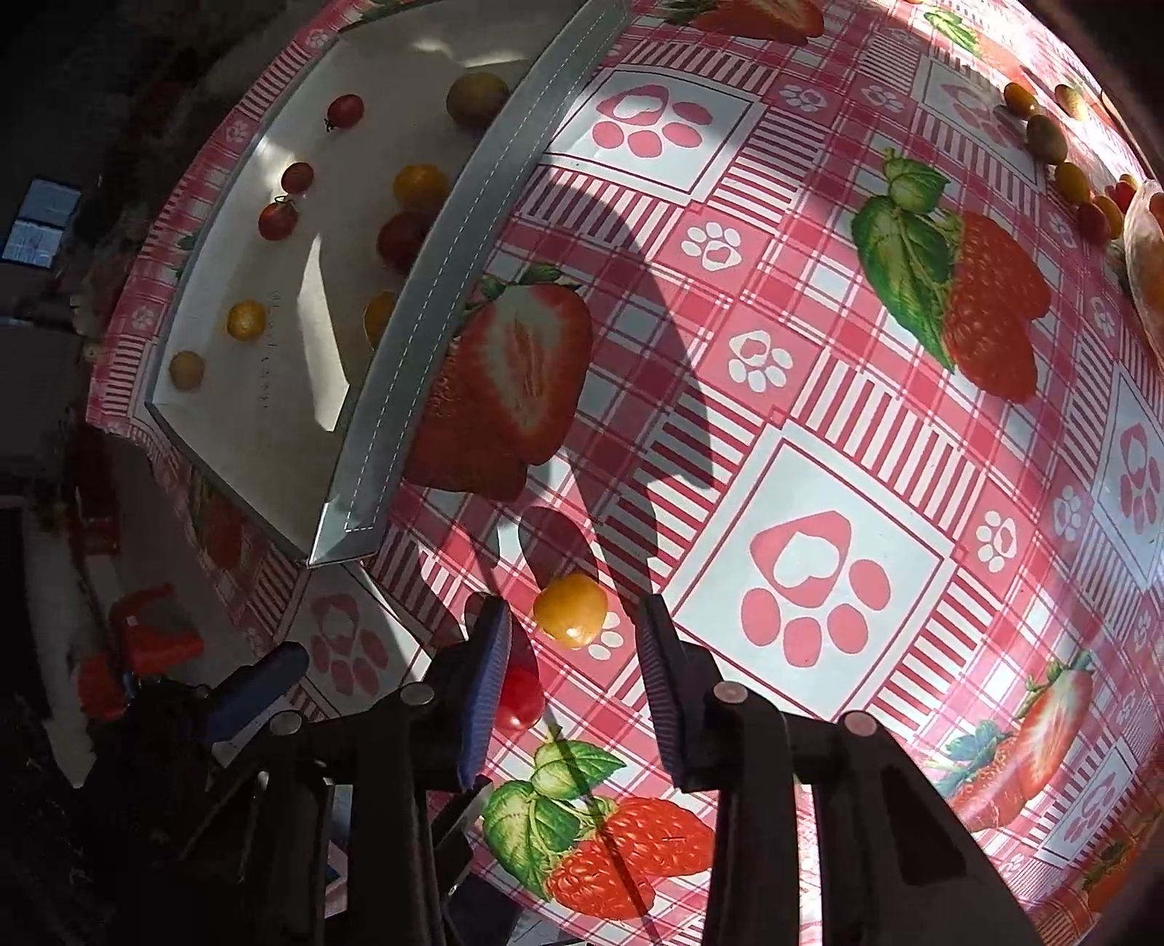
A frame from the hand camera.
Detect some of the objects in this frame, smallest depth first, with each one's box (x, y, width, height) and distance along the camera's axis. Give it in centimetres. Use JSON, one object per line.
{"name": "yellow tomato", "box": [533, 571, 74, 78], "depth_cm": 12.4}
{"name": "red tomato", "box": [495, 665, 51, 71], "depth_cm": 12.8}
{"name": "yellow tomato", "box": [363, 291, 33, 58], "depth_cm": 13.2}
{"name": "red tomato", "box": [377, 212, 56, 62], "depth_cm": 13.5}
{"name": "yellow tomato", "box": [393, 164, 57, 50], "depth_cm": 13.7}
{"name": "red tomato", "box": [258, 197, 40, 44], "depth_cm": 16.3}
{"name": "red tomato", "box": [281, 162, 33, 32], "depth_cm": 16.4}
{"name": "yellow tomato", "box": [226, 300, 40, 41], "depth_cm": 16.6}
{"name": "gray tray", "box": [145, 0, 485, 565], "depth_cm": 17.2}

